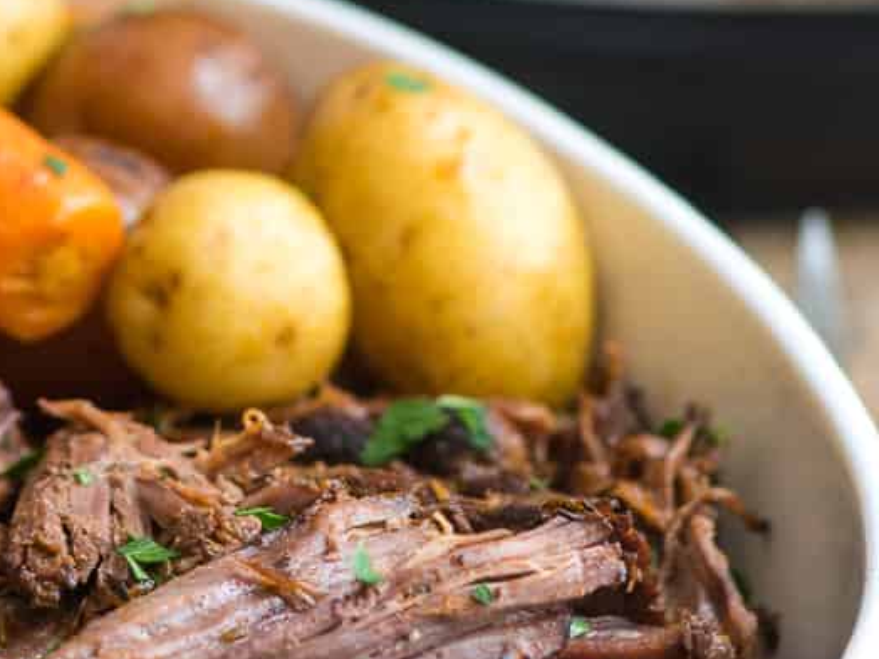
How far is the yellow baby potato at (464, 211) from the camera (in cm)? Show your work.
Opposite edges: (389, 59), (505, 403)
True size ≈ 5.3 cm
Apparent size = √((505 - 389)² + (403 - 59)²) = 363 px
Focal length ≈ 7770 px
Distance from the camera = focal length × true size / apparent size = 7770 × 5.3 / 363 = 113.4 cm
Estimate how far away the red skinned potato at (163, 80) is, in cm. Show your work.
Opposite edges: (47, 64), (296, 145)
True size ≈ 3.9 cm
Apparent size = √((296 - 47)² + (145 - 64)²) = 262 px
Distance from the camera = focal length × true size / apparent size = 7770 × 3.9 / 262 = 115.7 cm
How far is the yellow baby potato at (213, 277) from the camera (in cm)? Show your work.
Opposite edges: (105, 295), (351, 295)
True size ≈ 3.6 cm
Apparent size = 351 - 105 = 246 px
Distance from the camera = focal length × true size / apparent size = 7770 × 3.6 / 246 = 113.7 cm
